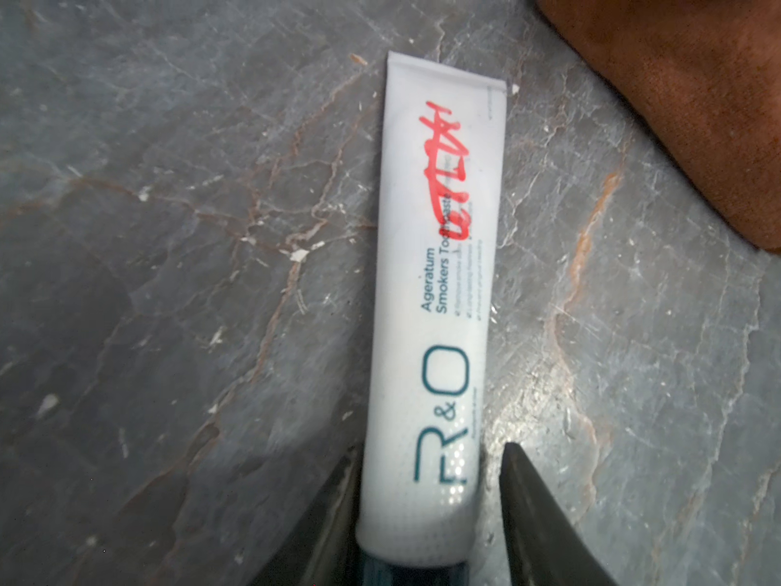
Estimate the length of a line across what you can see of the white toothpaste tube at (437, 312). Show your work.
Real size ~ 3.3 cm
Opposite edges: (375, 308), (489, 316)
Size in the image = sqrt((489 - 375)**2 + (316 - 308)**2) = 114 px
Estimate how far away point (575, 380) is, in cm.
12.0
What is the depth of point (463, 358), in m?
0.09
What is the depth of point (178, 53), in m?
0.11
